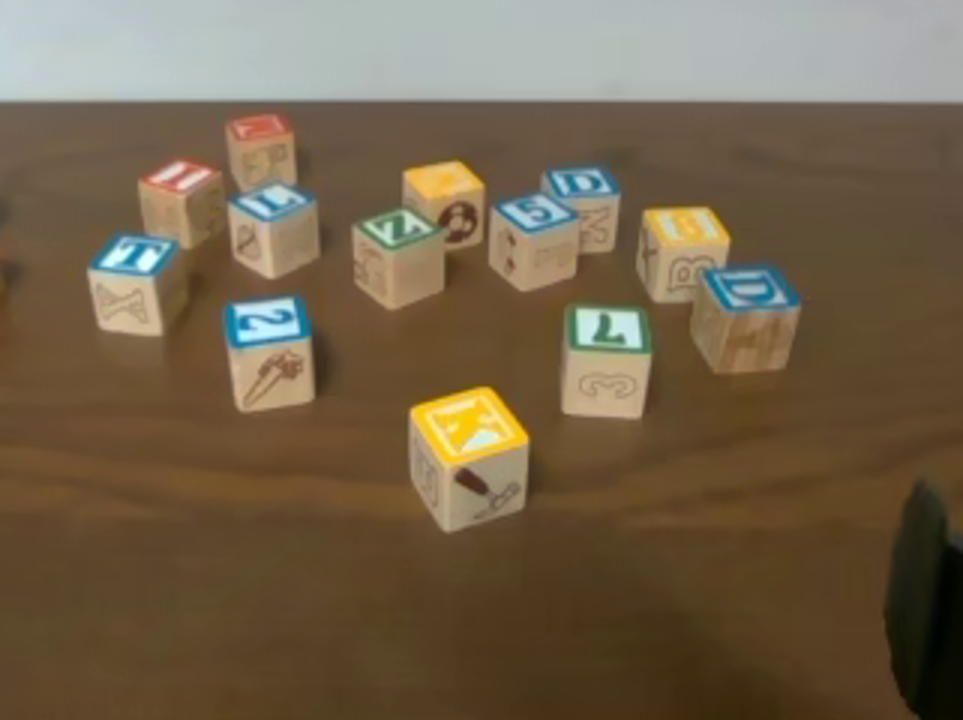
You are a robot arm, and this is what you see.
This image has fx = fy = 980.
Q1. A person stands across from the camera looking straight at it. To that person, is the yellow-faced cube at pixel (x=685, y=238) on the right or left side of the wooden cube at pixel (x=466, y=430)? Format: JSON
A1. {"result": "left"}

Q2. If the camera had to face the yellow-faced cube at pixel (x=685, y=238) squarely, which way would it rotate, right or left? Format: JSON
A2. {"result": "right"}

